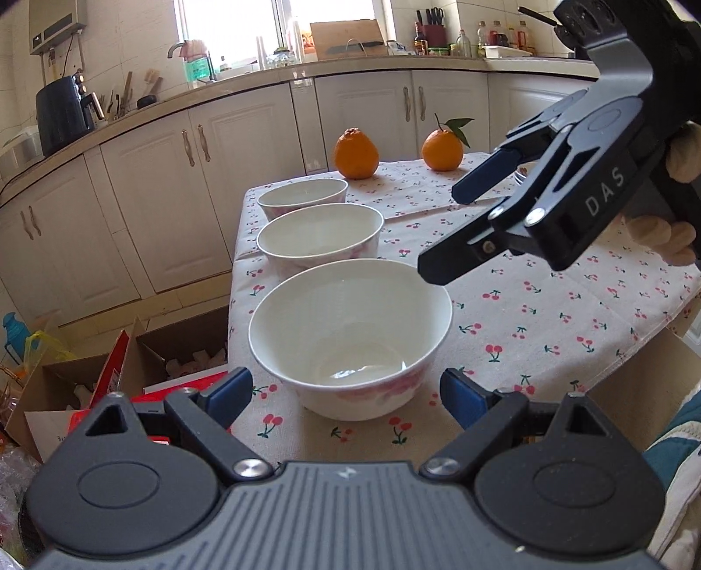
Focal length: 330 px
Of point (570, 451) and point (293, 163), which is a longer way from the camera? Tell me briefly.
Point (293, 163) is deeper.
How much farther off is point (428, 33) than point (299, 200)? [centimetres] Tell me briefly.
It's 83.8 centimetres deeper.
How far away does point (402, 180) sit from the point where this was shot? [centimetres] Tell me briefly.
53.4 centimetres or so.
